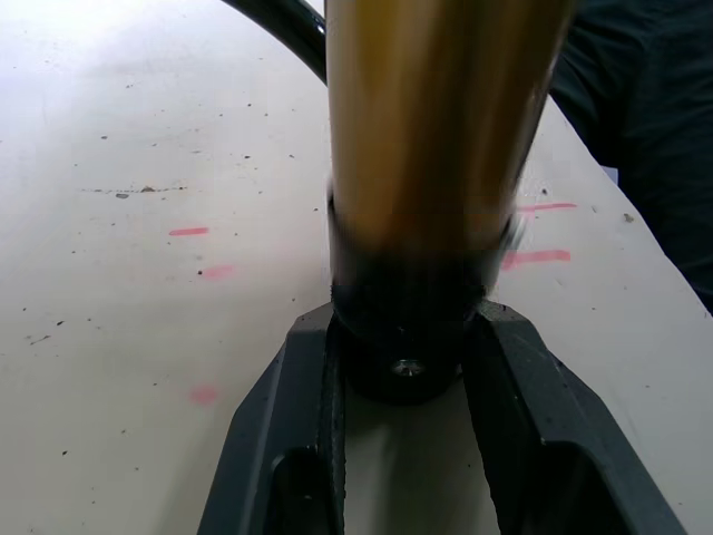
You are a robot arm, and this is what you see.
Operator: Does the photo show a black end cap?
Robot: yes
Operator: Estimate how far from the lens the spot at 75,487 is. [cm]
Robot: approximately 8.3 cm
Operator: Length of the straight line joining the spot at 664,336 and the spot at 147,31? [cm]
Robot: approximately 24.7 cm
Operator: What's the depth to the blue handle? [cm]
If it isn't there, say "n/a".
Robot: n/a
